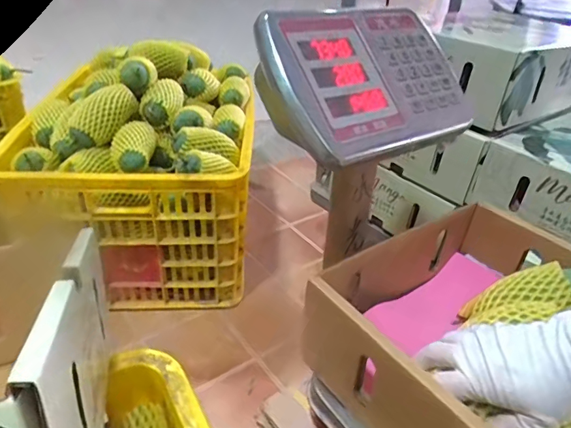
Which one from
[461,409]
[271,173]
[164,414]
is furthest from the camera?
[271,173]

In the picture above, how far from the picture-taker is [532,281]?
47.1cm

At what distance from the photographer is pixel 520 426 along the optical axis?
0.318 m

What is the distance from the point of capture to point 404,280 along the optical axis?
57.9 centimetres

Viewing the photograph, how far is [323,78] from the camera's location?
42.5 centimetres

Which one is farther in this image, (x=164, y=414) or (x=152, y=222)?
(x=152, y=222)

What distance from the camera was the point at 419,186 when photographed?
2.717 feet

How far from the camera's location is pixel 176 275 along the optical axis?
2.890 feet

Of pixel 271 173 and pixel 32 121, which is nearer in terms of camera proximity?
pixel 32 121

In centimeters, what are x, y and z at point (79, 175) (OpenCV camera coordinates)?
(-32.6, -6.2, 72.3)

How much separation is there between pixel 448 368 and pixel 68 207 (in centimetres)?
64.5

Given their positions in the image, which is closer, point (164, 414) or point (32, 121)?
point (164, 414)

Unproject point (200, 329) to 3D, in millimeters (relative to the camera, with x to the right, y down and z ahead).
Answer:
(-164, 221, 869)

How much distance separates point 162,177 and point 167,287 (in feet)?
0.869

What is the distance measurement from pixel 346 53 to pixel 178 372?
1.154 feet

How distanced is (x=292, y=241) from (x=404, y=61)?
727 mm

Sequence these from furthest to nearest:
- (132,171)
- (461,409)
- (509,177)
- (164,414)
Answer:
1. (132,171)
2. (509,177)
3. (164,414)
4. (461,409)

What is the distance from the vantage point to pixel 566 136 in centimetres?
75.3

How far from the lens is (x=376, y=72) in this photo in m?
0.462

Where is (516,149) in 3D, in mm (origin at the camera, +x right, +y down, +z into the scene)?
(354, -99, 679)

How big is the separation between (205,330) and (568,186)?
2.158 ft

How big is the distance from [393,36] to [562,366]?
36.6 centimetres

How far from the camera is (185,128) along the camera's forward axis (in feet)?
2.631
